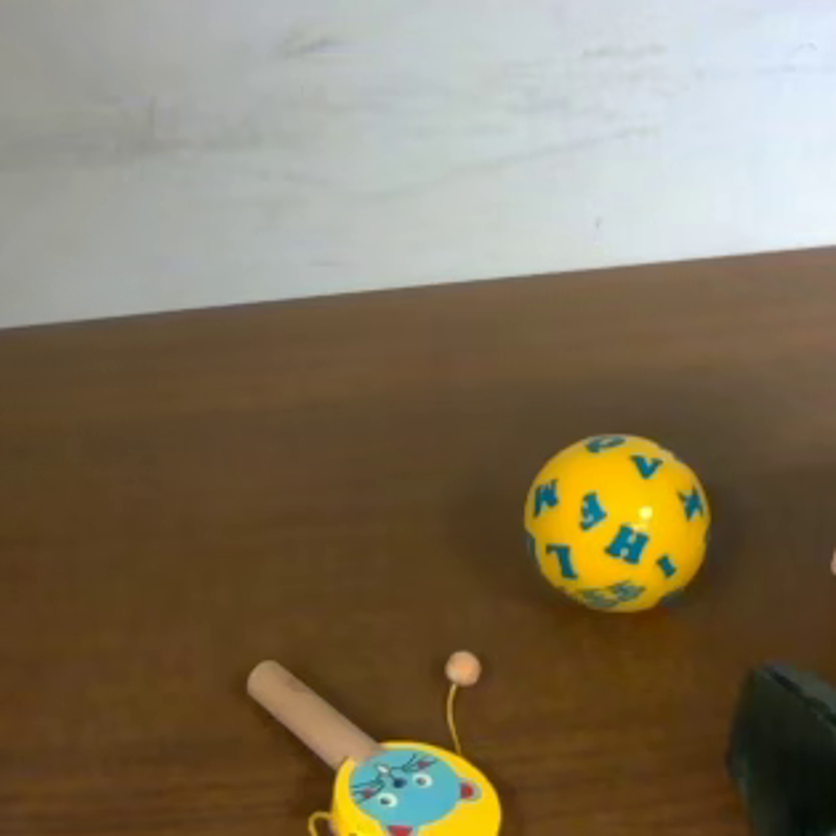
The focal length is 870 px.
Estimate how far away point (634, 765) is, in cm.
28.0
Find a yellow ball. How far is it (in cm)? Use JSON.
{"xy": [613, 515], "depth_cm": 31.4}
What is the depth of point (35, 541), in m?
0.427
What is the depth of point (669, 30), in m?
0.556
